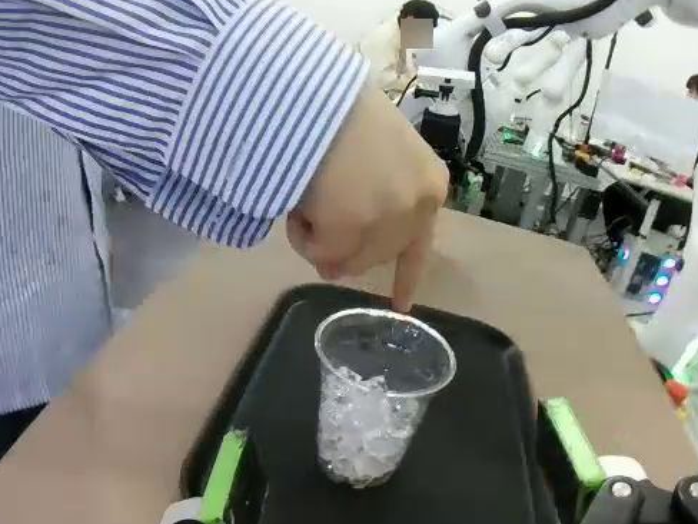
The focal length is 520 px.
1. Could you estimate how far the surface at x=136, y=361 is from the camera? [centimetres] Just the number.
42.7
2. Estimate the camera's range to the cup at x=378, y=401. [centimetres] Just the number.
30.4
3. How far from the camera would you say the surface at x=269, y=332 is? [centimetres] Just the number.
49.4
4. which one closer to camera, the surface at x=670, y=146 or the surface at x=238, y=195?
surface at x=238, y=195
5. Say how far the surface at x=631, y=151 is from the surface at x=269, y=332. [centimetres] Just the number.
246.8
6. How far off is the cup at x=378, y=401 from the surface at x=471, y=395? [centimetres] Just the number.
19.9
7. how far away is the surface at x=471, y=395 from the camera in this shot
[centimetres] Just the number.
47.1
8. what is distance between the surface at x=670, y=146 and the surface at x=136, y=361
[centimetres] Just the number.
252.0
